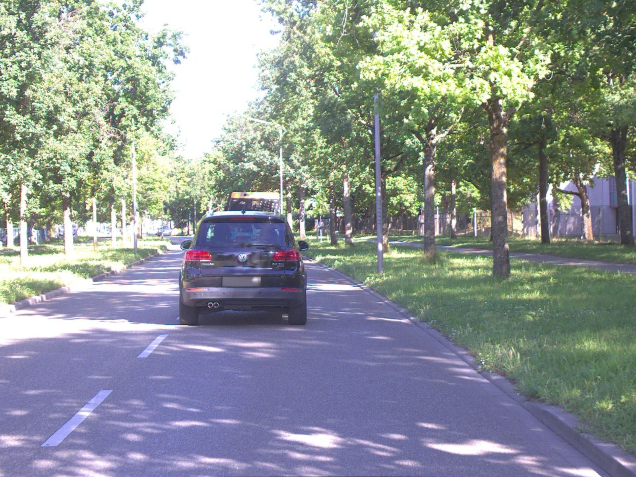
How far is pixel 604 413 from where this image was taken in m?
9.74

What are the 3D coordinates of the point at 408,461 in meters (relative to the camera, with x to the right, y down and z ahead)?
(0.58, 1.43, 8.79)

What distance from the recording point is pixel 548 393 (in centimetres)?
1105

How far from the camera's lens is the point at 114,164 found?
58722 mm

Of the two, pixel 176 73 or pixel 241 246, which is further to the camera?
pixel 176 73

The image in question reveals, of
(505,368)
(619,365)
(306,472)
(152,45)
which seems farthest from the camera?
(152,45)

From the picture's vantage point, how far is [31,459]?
8834 millimetres

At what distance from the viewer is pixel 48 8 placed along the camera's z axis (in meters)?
32.9

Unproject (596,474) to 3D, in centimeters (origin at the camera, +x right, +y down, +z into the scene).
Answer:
(170, 143, 834)

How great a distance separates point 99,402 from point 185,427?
1789 mm

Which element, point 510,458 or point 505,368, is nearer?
point 510,458

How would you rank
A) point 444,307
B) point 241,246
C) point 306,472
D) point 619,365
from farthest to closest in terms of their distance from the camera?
point 444,307, point 241,246, point 619,365, point 306,472

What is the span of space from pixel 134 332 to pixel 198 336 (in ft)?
4.67

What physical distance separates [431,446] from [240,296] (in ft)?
30.6

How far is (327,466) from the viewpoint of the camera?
8498 millimetres

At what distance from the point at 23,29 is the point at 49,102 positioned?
3016 millimetres

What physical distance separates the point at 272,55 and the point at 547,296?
28.2 m

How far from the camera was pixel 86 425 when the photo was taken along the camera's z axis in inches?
404

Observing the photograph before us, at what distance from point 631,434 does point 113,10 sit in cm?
4750

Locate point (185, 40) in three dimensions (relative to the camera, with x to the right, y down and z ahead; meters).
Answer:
(-5.56, -8.25, 57.21)

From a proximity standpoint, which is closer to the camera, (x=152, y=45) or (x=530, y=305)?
(x=530, y=305)

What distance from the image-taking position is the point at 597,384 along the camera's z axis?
11.0 m

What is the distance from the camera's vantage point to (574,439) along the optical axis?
9430 millimetres
